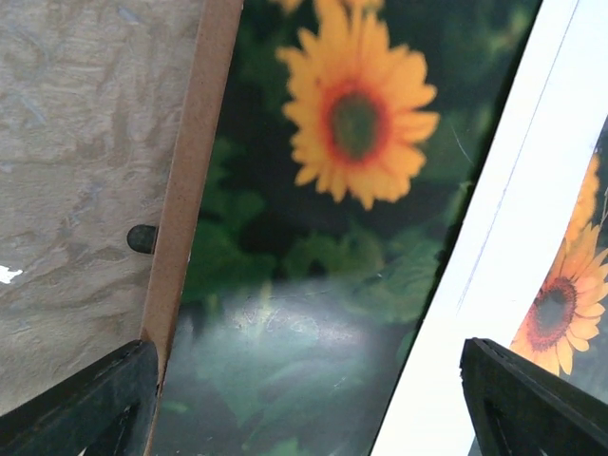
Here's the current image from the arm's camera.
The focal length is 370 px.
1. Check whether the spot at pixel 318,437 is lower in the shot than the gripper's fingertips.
Yes.
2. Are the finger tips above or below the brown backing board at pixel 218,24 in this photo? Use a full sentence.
In the photo, the finger tips are below the brown backing board at pixel 218,24.
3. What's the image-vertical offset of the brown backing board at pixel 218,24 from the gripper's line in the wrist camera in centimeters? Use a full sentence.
The vertical component of the brown backing board at pixel 218,24's offset from the gripper axis, in the wrist image, is 7.8 cm up.
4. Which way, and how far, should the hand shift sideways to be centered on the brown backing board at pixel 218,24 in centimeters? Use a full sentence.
To line the gripper up with the brown backing board at pixel 218,24, it needs to move 2.1 cm left.
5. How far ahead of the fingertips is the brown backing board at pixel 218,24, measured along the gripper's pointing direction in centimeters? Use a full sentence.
Along the gripper's pointing direction, the brown backing board at pixel 218,24 lies ahead of the fingertips by 2.3 cm.
